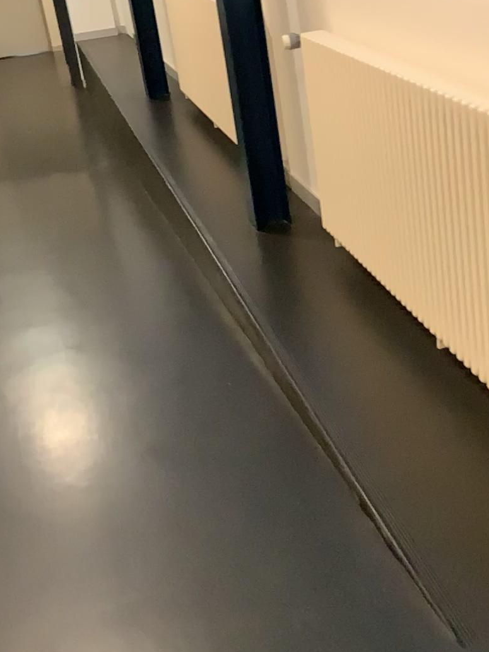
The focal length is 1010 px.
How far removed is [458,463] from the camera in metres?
2.44

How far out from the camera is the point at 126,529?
2513mm

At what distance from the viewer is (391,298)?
10.9ft

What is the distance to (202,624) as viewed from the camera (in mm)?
2118

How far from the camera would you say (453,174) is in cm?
246

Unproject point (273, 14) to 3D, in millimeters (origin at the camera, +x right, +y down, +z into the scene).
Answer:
(120, -1327, 4200)

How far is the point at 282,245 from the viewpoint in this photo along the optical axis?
13.2ft

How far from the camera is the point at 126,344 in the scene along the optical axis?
3.74m

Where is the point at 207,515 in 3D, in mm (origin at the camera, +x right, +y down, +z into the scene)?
(-89, 460, 2513)

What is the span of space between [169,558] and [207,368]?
1111 millimetres

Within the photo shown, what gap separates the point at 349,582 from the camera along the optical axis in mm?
2148

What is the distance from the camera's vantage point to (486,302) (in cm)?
242

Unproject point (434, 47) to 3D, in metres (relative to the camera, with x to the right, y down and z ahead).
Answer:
(0.50, -0.74, 2.61)

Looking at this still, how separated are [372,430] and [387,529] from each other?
1.38 feet
